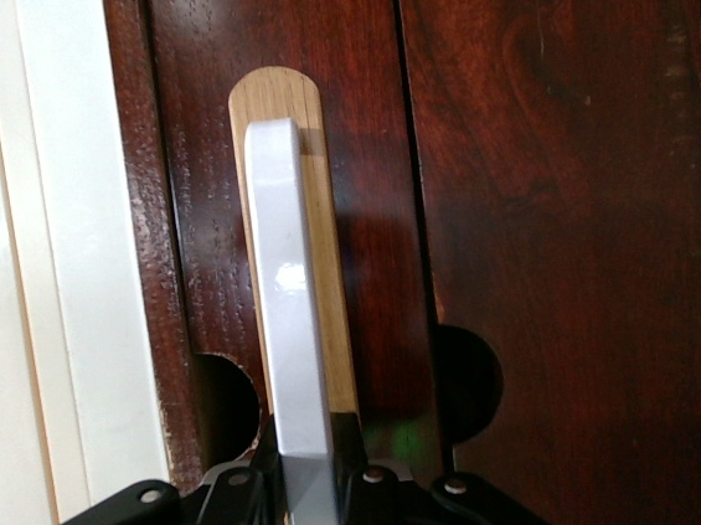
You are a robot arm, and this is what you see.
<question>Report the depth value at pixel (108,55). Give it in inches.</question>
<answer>5.9 inches</answer>
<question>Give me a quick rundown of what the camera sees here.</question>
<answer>The view is filled mostly by dark reddish-brown wooden panels with two dark rounded cutouts. A glossy white bar sits in front of a light wood strip with a rounded end, and black gripper parts show along the bottom edge. There's a white surface down the left side.</answer>
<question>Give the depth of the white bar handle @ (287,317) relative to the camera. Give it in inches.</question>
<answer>5.0 inches</answer>
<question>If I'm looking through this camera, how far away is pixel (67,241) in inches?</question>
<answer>6.1 inches</answer>
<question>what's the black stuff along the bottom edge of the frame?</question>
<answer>Parts of the gripper</answer>
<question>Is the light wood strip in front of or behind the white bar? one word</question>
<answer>Behind</answer>
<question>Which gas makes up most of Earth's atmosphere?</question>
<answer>Nitrogen</answer>
